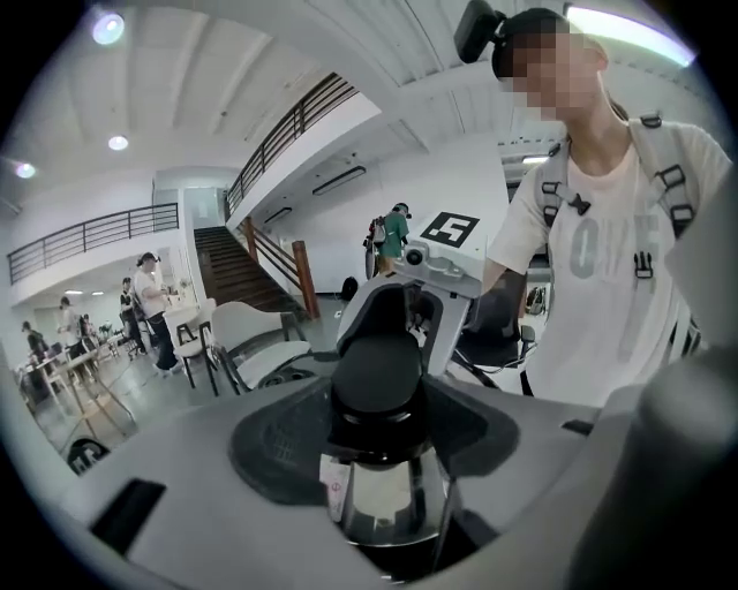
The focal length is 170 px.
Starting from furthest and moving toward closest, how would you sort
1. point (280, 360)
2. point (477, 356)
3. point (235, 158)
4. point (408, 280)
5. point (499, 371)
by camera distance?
point (235, 158)
point (477, 356)
point (280, 360)
point (499, 371)
point (408, 280)

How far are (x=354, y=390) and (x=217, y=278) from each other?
382.1cm

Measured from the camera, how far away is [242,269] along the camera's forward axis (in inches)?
120.64

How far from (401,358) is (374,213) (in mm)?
3269

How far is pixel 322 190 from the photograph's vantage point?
2860 millimetres

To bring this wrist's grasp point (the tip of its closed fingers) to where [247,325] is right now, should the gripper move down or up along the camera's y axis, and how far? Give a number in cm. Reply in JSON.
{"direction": "down", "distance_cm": 15.1}

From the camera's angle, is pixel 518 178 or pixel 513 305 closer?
pixel 513 305

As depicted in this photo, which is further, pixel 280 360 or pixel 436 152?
pixel 436 152

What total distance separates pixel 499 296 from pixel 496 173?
6.523ft

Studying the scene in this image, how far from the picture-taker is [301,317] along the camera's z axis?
2.730 meters

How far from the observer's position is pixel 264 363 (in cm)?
82.0

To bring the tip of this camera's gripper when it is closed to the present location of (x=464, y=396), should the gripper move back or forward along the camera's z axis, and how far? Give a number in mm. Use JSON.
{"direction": "back", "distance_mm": 46}

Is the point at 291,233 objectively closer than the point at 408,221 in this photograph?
No

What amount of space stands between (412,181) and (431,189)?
1.176 feet

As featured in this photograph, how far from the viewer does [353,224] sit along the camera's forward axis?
329.4cm

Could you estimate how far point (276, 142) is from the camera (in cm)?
236.0

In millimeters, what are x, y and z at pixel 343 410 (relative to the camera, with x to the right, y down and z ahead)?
(-18, 71, 94)

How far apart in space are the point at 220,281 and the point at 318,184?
2.643 meters

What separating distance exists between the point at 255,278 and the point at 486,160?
172.14 inches

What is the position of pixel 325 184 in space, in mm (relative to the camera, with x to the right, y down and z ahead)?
(-829, -1907, 2709)

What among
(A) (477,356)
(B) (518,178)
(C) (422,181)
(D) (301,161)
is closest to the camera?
(A) (477,356)

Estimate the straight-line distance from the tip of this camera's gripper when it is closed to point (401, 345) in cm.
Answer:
3.0

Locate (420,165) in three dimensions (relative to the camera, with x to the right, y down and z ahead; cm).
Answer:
(75.0, -204.8, 236.1)

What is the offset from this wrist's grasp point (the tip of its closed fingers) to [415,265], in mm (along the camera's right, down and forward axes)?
(38, -84, 75)

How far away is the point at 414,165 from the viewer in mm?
2401

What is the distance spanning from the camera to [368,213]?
10.080 ft

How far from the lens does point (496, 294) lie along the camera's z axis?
1.226 m
